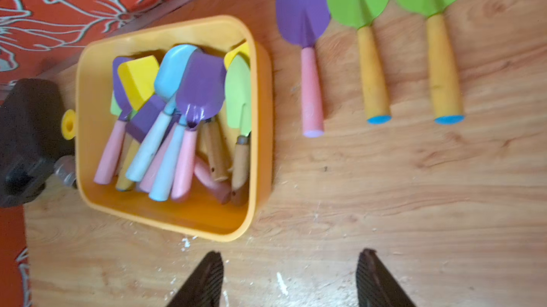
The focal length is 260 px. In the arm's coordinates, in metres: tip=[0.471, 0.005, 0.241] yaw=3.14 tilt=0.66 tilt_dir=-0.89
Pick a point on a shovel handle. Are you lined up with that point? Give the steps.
Shovel handle: at (442, 64)
Spot straight below the gripper: (377, 171)
Gap right in the image ≈ 0.064 m
Gap up in the image ≈ 0.104 m
Image right, in the arm's axes = (cos(yaw), sin(yaw)) = (cos(3.14), sin(3.14)) = (-1.000, 0.002)
Image up, in the arm's axes = (-sin(yaw), cos(yaw)) = (-0.002, -1.000)
Move = gap right × image right + gap up × image up = 0.064 × (-1.000, 0.002) + 0.104 × (-0.002, -1.000) = (-0.064, -0.104) m
Target = tip + move = (0.471, 0.005) + (-0.064, -0.104) = (0.407, -0.099) m
Length of the move = √((-0.064)² + (-0.104)²) = 0.122 m
Lined up (within 0.02 m)? 0.122 ≥ 0.02, so no
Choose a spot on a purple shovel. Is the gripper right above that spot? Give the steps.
Purple shovel: at (302, 10)
Spot straight below the gripper: (377, 171)
Gap right in the image ≈ -0.090 m
Gap up in the image ≈ 0.187 m
Image right, in the arm's axes = (cos(yaw), sin(yaw)) = (cos(3.14), sin(3.14)) = (-1.000, 0.002)
Image up, in the arm's axes = (-sin(yaw), cos(yaw)) = (-0.002, -1.000)
Move = gap right × image right + gap up × image up = -0.090 × (-1.000, 0.002) + 0.187 × (-0.002, -1.000) = (0.090, -0.187) m
Target = tip + move = (0.471, 0.005) + (0.090, -0.187) = (0.561, -0.182) m
Length of the move = √(0.090² + (-0.187)²) = 0.208 m
Lined up (within 0.02 m)? 0.208 ≥ 0.02, so no
